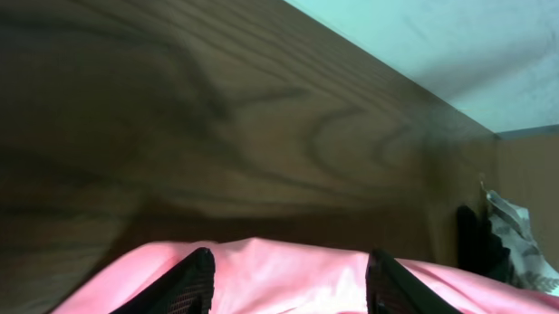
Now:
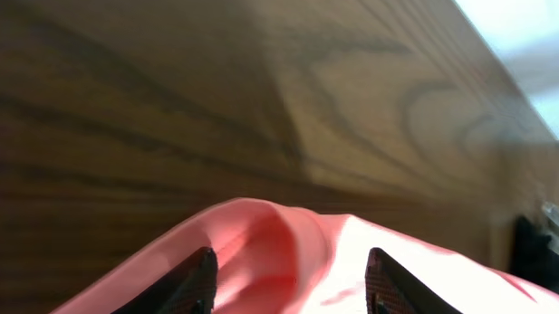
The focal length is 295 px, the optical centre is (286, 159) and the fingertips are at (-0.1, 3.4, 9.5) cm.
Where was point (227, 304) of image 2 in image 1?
out of view
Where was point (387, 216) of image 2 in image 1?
[306, 232]
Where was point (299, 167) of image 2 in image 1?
[208, 208]
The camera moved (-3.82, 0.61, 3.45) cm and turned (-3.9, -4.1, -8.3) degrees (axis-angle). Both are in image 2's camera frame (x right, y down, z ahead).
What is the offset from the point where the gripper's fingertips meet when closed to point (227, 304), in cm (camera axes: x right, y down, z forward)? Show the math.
In image 1: out of view, so can't triangulate
Depth: about 10.0 cm
Right of the camera = (x - centre x) * depth / focal length = (227 - 286) * 10.0 / 295 = -2.0 cm
Down from the camera = (y - centre y) * depth / focal length = (304 - 159) * 10.0 / 295 = 4.9 cm
Offset = (right, down, depth) - fingertips = (-2.0, 4.9, 10.0) - (-0.1, 3.4, 9.5) = (-1.9, 1.5, 0.5) cm
Between the fingers? maybe
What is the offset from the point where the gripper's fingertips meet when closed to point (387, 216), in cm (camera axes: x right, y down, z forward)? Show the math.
In image 1: (306, 232)
Lens distortion: small
Corrected for the turn = (306, 232) rotated by (3.9, 4.1, 8.3) degrees = (318, 215)
Shift in x = 318 - 387 = -69 px
Pixels from centre = 318 - 286 = 32 px
Depth = (focal length * move right - pixels from centre * move ahead) / shift = (295 * (-3.82) - 32 * 3.45) / (-69) = (-1126.9 - 110.4) / (-69) = -1237.3 / (-69) = 17.9 cm
Right of the camera = (x - centre x) * depth / focal length = (387 - 286) * 17.9 / 295 = 6.1 cm
Down from the camera = (y - centre y) * depth / focal length = (216 - 159) * 17.9 / 295 = 3.5 cm
Offset = (right, down, depth) - fingertips = (6.1, 3.5, 17.9) - (-0.1, 3.4, 9.5) = (6.2, 0.1, 8.4) cm
Between the fingers? no
